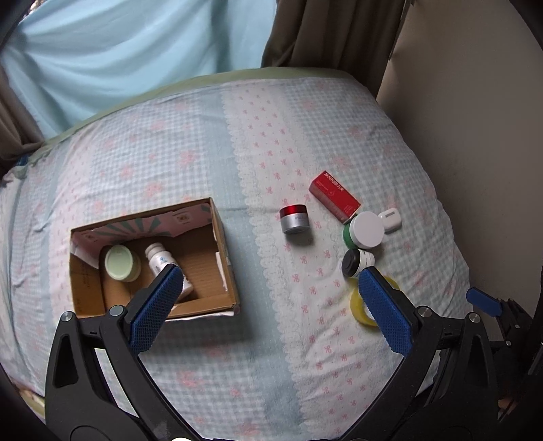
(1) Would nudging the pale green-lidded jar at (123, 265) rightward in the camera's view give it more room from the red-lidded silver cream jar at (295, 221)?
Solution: no
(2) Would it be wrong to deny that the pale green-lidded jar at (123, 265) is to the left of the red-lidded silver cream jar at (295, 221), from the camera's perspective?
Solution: yes
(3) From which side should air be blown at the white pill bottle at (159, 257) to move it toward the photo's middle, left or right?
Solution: left
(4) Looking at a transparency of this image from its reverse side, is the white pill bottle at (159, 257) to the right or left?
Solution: right
